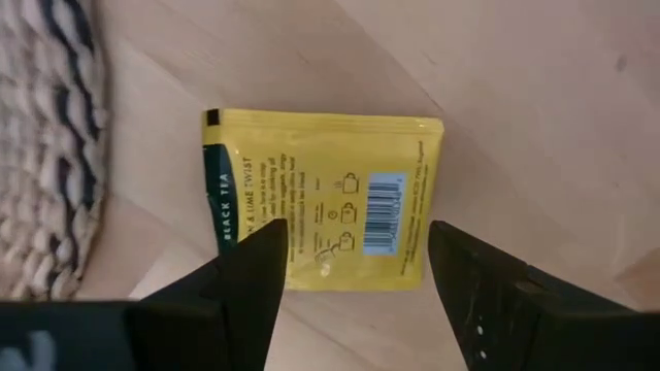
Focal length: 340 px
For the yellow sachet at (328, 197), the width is 7.6 centimetres.
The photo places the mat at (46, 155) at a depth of 10.8 centimetres.
